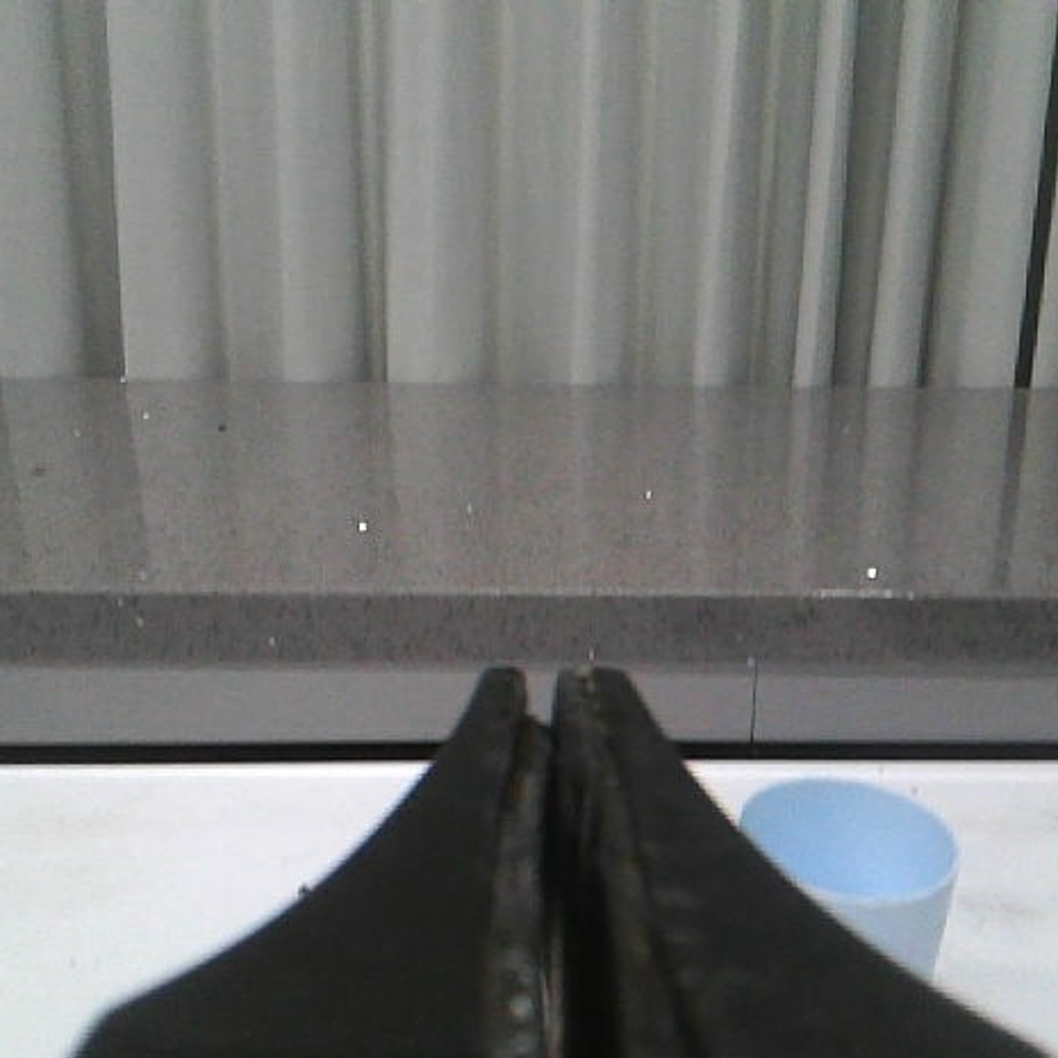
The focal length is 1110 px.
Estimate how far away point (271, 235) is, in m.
1.14
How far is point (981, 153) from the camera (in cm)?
113.6
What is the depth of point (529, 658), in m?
0.59
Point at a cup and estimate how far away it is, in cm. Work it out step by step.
Location: (854, 842)
Edge pixels: (774, 787), (946, 910)
Size in pixels = √((946 − 774)² + (910 − 787)²) = 211 px
Physical size ≈ 7.6 cm
Distance from the camera = focal length × physical size ÷ size in pixels = 1110 × 7.6 ÷ 211 = 40.0 cm
